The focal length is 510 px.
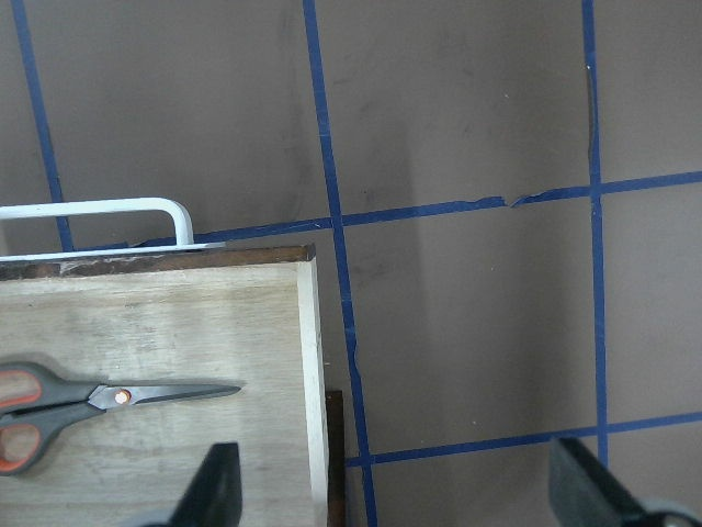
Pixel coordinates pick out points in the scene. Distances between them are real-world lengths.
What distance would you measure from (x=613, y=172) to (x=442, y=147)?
159mm

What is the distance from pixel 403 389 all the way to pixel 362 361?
0.049 m

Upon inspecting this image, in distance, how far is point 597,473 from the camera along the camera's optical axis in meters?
0.122

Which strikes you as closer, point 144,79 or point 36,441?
point 36,441

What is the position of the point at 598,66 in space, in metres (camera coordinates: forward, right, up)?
(0.445, 0.212, 0.171)

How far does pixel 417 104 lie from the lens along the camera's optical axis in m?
0.446

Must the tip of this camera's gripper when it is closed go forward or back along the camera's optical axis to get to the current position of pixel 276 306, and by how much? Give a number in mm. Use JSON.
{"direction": "forward", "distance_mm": 190}

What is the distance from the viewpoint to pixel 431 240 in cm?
46.8

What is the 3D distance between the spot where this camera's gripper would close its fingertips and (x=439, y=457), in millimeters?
379

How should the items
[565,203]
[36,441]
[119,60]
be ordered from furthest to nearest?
[565,203], [119,60], [36,441]

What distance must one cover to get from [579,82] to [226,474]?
0.445m

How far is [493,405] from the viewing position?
1.636 ft

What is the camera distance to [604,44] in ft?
1.449

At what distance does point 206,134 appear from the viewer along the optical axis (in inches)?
17.49

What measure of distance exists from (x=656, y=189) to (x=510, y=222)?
138 millimetres

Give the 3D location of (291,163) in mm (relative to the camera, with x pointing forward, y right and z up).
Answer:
(451, -59, 87)

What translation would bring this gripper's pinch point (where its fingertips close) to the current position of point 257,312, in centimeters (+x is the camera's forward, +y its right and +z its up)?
(19.1, -8.0, 2.4)

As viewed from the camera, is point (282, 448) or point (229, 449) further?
point (282, 448)

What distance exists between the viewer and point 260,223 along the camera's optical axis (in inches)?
18.11

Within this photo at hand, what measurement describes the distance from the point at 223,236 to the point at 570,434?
0.391 metres

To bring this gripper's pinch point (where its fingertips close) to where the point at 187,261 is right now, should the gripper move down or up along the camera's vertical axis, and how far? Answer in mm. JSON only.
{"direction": "up", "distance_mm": 59}

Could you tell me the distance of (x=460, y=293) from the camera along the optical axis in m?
0.478

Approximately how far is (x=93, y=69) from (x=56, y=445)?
0.994 feet

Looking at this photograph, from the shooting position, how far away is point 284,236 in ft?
1.516

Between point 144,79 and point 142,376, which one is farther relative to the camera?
point 144,79

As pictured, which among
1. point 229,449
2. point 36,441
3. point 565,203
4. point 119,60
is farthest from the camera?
point 565,203

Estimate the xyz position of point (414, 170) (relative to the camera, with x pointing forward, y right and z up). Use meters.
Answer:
(0.456, 0.051, 0.081)
